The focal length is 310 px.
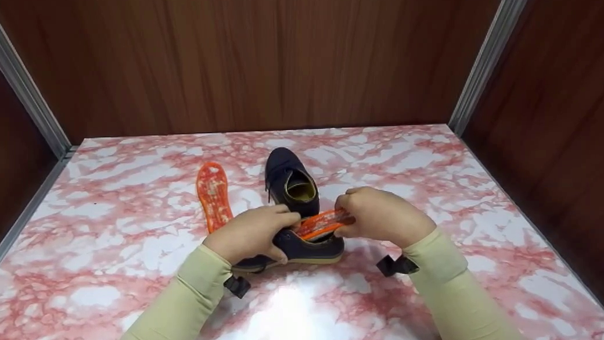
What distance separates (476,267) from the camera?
614 mm

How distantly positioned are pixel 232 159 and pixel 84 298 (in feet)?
1.433

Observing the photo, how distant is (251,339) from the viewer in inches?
19.63

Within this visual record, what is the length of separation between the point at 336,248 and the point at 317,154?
33.1cm

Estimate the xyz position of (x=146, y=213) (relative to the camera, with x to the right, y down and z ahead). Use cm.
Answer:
(-35.1, 9.8, 67.3)

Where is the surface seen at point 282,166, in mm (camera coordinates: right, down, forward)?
(-43, -7, 684)

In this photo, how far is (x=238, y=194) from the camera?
0.728m

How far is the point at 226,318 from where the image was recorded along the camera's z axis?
0.519 meters

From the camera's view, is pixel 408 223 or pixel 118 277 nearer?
pixel 408 223

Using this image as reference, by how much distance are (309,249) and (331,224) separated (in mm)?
60

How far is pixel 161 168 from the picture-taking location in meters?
0.783

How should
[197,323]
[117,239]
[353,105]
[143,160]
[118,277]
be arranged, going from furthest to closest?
[353,105], [143,160], [117,239], [118,277], [197,323]

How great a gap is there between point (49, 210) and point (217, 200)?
376 millimetres

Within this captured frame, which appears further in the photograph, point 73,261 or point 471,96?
point 471,96

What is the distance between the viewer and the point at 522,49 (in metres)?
0.761

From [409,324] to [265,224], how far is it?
299 millimetres

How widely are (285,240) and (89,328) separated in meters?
0.354

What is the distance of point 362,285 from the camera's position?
22.70 inches

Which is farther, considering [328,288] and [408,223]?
[328,288]

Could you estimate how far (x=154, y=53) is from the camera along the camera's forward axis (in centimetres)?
73.9

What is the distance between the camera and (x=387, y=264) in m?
0.483

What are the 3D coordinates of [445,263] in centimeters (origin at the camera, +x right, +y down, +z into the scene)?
(19.3, 12.6, 42.4)

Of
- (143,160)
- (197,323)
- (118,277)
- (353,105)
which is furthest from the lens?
(353,105)
